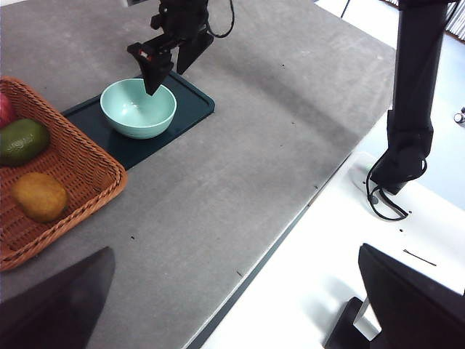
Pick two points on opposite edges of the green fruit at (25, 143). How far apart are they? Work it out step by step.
True size ≈ 6.5 cm
Edge pixels: (25, 118), (25, 163)
Apparent size = 163 − 118 = 45 px
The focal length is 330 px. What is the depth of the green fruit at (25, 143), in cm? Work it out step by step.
Depth = focal length × true size ÷ apparent size = 330 × 6.5 ÷ 45 = 47.7 cm
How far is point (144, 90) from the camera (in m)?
0.597
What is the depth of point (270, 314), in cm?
44.1
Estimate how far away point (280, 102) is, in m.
0.717
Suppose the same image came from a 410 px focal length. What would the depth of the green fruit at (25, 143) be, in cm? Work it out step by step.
Depth = focal length × true size ÷ apparent size = 410 × 6.5 ÷ 45 = 59.2 cm
